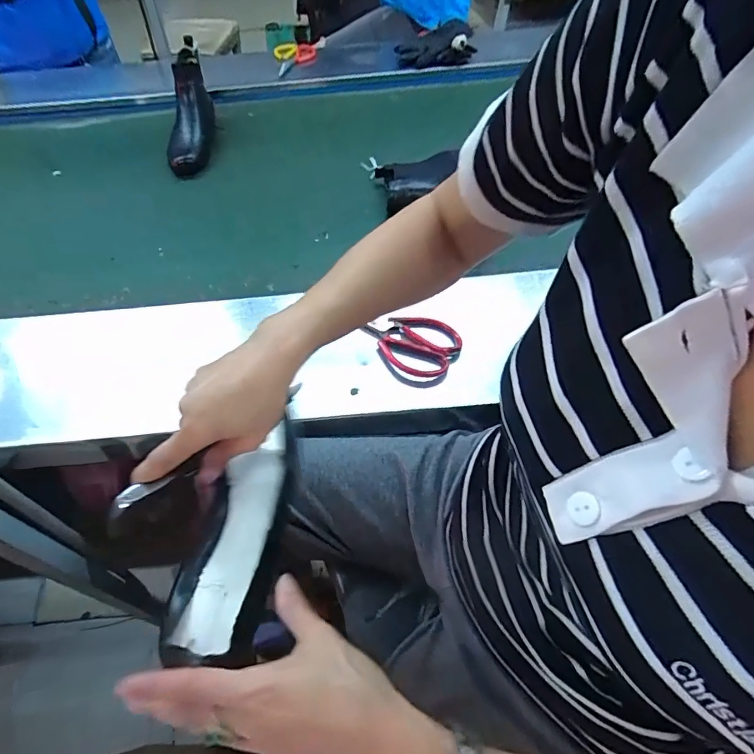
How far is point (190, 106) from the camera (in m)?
0.936
